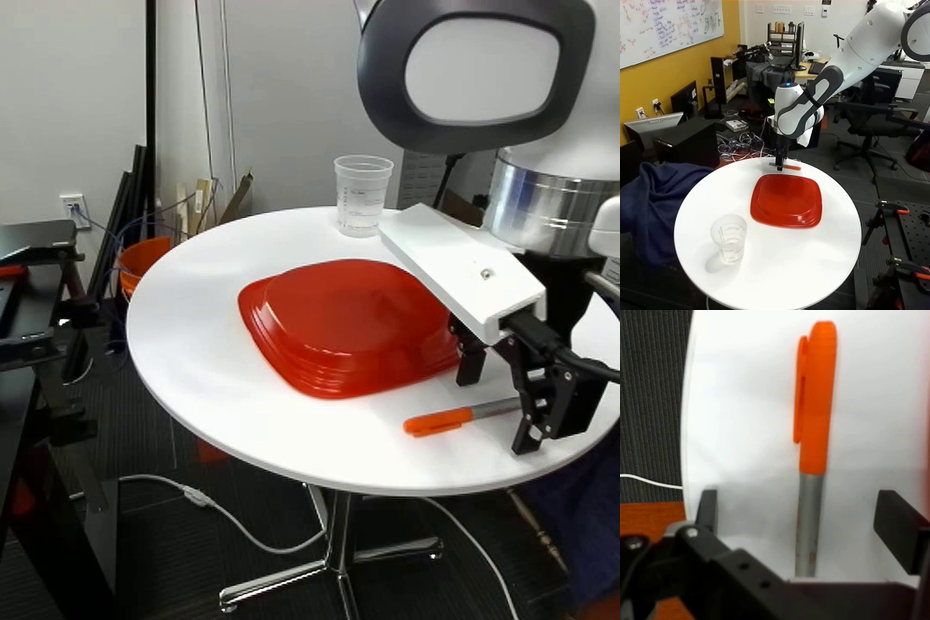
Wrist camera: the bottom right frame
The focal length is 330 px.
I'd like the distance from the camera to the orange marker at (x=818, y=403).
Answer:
Around 6.1 inches.
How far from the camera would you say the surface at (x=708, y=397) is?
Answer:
Approximately 6.2 inches.
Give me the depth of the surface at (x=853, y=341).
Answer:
6.0 inches from the camera.
